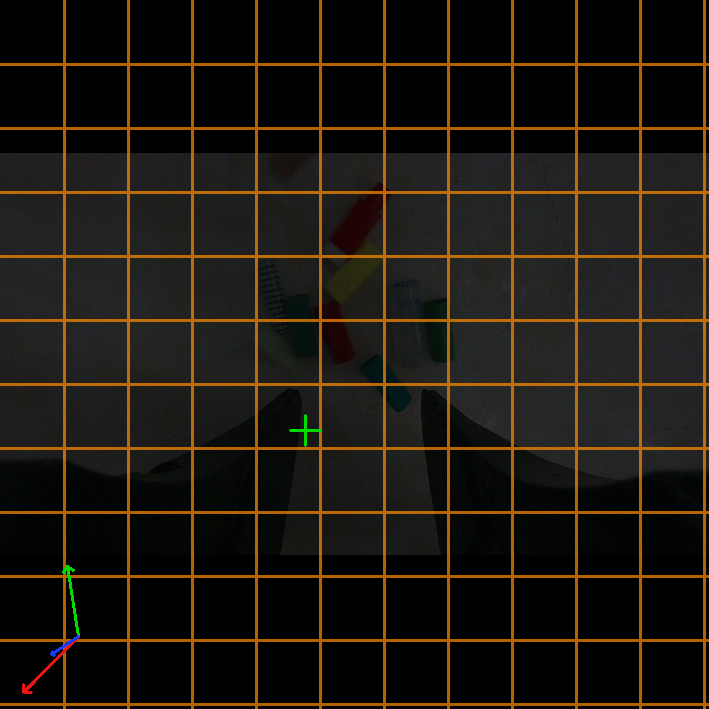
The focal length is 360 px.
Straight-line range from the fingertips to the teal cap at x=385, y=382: 3.8 centimeters.
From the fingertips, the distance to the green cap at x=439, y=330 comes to 5.5 centimeters.
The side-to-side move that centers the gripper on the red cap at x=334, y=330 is 1.3 centimeters left.
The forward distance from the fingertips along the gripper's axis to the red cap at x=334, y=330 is 4.1 centimeters.
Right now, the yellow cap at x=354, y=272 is 6.0 centimeters from the gripper tips.
